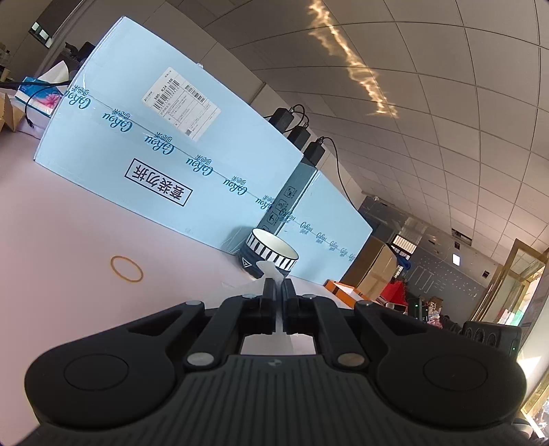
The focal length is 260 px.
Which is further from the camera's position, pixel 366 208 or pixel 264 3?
pixel 366 208

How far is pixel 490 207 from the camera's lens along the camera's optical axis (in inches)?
112.97

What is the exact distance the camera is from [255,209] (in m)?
0.563

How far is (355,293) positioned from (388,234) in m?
5.389

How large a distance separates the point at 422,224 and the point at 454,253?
105.9cm

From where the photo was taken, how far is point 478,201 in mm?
3004

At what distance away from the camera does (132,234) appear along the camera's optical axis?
340 mm

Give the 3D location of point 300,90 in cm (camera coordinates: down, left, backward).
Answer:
(-219.5, -42.0, -383.1)

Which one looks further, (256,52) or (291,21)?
(256,52)

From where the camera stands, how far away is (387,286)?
1.594 meters

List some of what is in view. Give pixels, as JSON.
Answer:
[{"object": "rubber band", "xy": [126, 268]}]

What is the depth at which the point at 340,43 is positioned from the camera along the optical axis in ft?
7.117

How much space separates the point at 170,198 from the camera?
0.449 meters

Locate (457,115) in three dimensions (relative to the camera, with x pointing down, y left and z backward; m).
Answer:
(-1.111, -1.866, -1.970)

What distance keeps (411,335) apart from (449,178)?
13.513ft

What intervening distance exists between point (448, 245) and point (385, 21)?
5.118 meters

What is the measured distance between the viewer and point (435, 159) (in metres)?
3.052

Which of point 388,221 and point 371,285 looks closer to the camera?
point 371,285
